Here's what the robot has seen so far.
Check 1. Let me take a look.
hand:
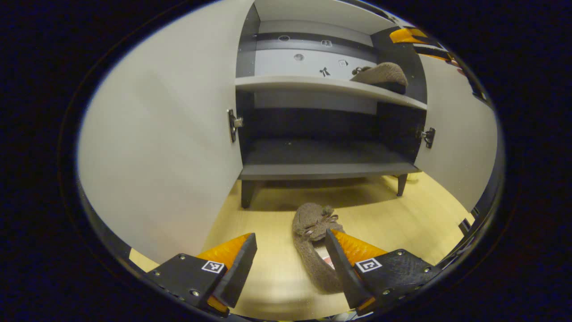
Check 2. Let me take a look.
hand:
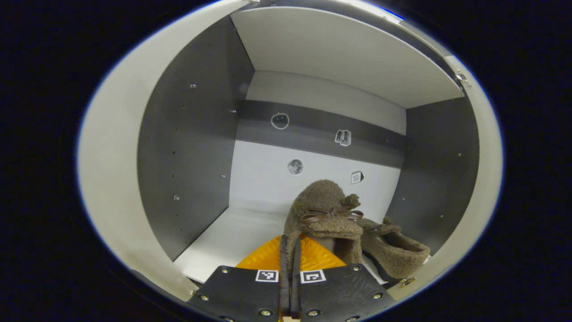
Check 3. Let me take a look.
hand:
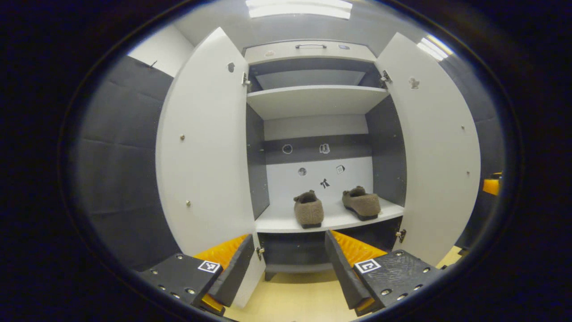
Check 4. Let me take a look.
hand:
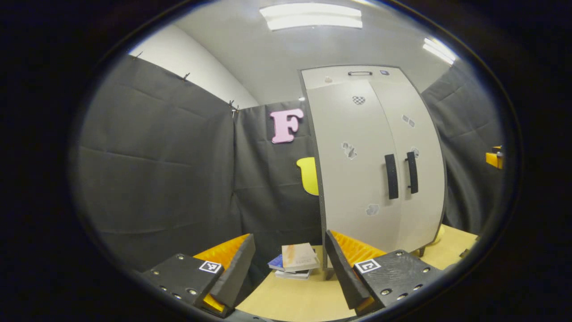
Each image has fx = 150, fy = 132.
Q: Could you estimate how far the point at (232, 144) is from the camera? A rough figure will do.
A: 1.24 m
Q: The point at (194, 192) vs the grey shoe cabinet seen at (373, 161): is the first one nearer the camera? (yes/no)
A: No
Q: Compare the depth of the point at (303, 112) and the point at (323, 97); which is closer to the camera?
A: The point at (323, 97)
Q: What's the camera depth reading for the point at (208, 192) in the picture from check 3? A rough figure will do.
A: 0.23 m
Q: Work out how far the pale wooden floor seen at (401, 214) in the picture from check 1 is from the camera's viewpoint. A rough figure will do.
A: 0.28 m
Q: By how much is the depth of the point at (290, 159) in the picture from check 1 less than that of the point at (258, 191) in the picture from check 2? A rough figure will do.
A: 0.05 m
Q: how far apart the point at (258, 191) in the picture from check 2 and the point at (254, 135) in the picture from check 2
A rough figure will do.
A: 0.17 m
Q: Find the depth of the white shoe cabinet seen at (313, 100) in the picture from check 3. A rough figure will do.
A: 0.49 m
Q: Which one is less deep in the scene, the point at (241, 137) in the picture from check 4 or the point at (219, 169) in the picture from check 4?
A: The point at (219, 169) in the picture from check 4
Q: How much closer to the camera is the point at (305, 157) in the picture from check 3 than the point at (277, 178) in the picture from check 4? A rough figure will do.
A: 0.50 m
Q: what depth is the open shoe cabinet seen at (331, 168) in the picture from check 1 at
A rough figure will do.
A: 0.28 m
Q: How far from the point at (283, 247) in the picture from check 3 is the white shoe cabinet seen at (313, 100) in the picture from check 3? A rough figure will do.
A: 0.69 m
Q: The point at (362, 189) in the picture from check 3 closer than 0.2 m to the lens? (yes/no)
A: No
